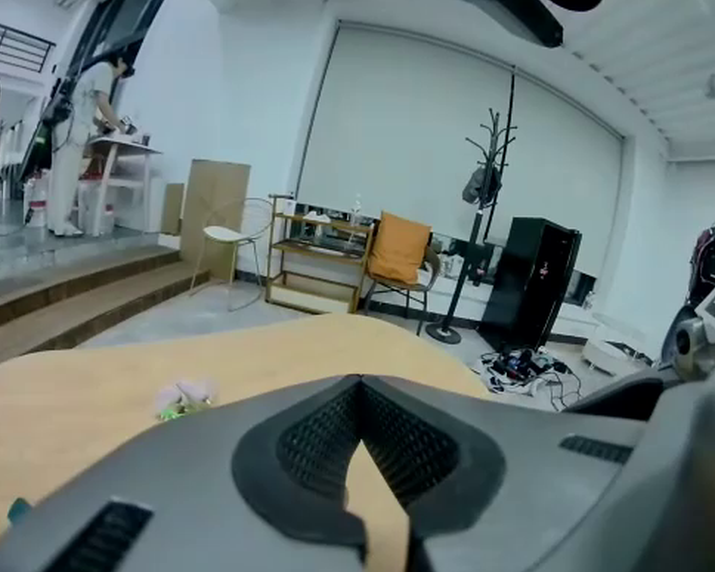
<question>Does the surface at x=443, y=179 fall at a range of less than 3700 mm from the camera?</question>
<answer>yes</answer>
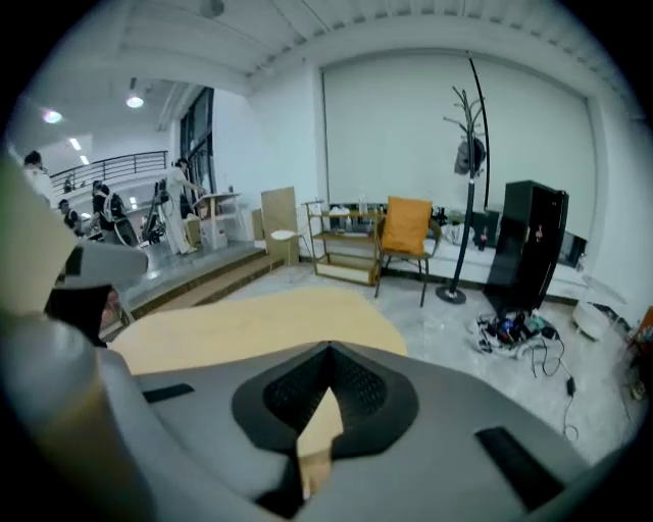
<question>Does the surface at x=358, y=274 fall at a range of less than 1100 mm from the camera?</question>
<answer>no</answer>
